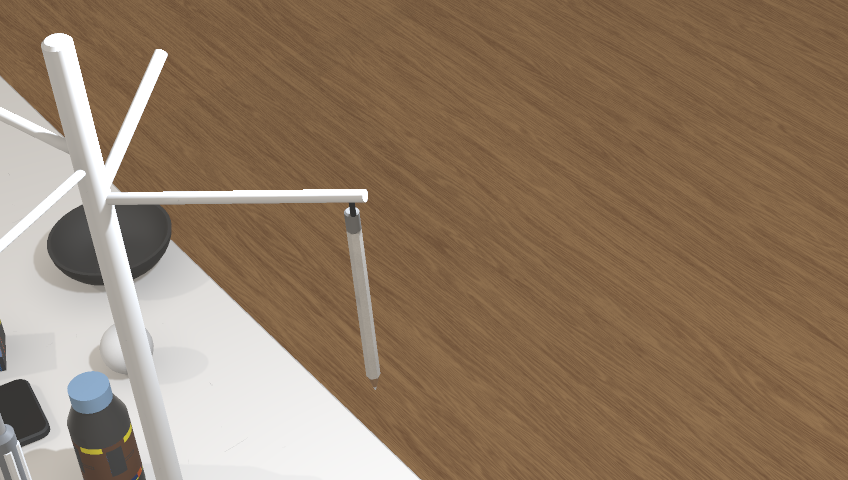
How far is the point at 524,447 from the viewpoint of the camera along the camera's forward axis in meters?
2.204

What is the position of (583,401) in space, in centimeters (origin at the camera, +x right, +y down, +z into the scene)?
(21.7, 22.0, 226.0)

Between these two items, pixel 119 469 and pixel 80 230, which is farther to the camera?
pixel 80 230

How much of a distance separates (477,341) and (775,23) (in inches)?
37.32

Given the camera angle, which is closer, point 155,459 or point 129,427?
point 155,459

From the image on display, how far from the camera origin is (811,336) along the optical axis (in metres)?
2.323

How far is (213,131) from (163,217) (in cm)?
137.7

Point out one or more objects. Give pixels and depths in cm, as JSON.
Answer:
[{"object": "bottle", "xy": [102, 430], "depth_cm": 118.7}, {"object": "pencil", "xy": [362, 295], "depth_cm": 88.7}]

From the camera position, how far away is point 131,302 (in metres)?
0.950

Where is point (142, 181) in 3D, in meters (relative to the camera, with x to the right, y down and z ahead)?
(-0.461, -0.096, 2.720)

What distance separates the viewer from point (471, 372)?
2.320 metres

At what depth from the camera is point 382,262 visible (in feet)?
8.257

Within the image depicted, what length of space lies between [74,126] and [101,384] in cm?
36.0

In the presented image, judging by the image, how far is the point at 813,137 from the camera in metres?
2.674

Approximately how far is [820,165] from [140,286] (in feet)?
4.861

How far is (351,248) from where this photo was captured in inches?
34.15

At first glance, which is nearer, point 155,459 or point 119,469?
point 155,459

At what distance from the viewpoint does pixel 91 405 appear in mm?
1177
